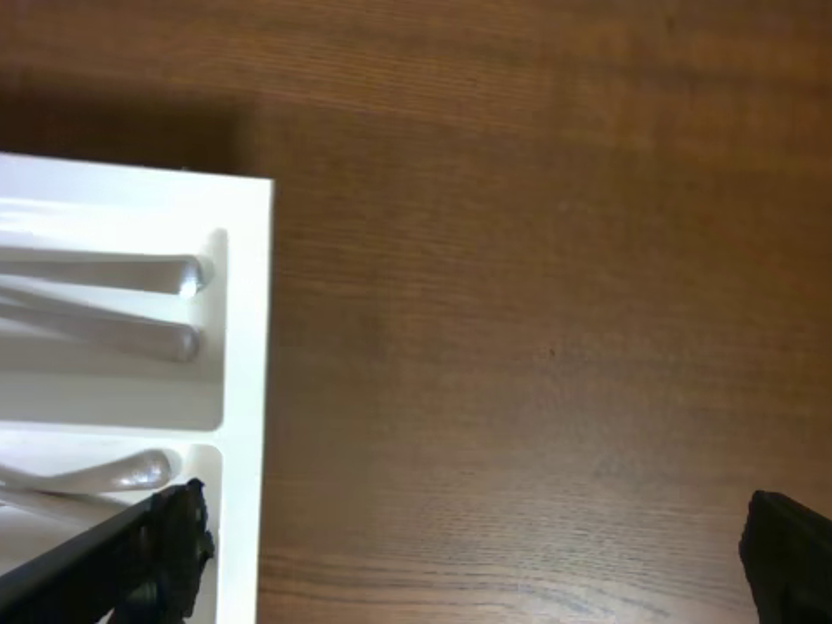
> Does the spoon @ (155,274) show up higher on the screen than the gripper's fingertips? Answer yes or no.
yes
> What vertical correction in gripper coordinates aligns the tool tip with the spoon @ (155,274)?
down by 34 millimeters
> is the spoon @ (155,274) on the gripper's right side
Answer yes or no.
no
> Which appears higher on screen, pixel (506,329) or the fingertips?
pixel (506,329)
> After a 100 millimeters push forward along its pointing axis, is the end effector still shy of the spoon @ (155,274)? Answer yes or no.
yes
